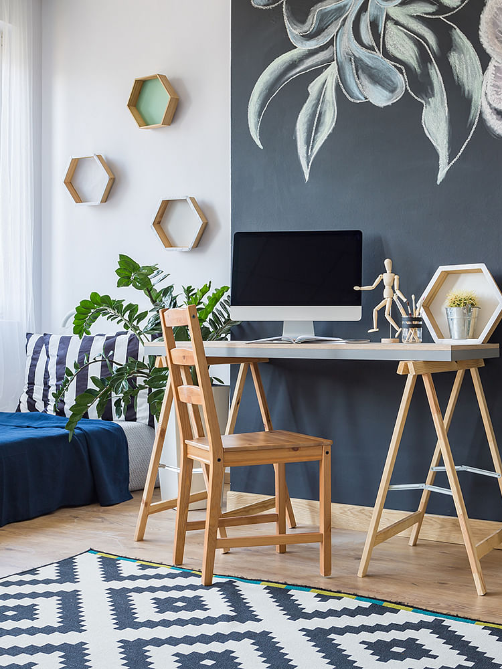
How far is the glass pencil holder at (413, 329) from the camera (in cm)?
280.5
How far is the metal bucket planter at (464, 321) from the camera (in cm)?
281.4
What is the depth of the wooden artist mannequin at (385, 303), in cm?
297.9
